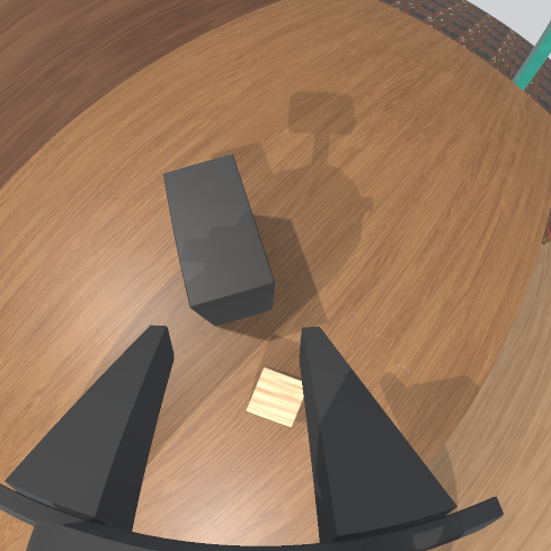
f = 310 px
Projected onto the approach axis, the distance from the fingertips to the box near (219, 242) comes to 99 millimetres.
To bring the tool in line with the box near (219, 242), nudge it left.
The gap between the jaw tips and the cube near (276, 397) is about 138 millimetres.
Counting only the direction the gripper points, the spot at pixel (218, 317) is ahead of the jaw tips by 110 millimetres.
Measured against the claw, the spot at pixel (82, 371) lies left.
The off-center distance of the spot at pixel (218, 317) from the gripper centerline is 25 millimetres left.
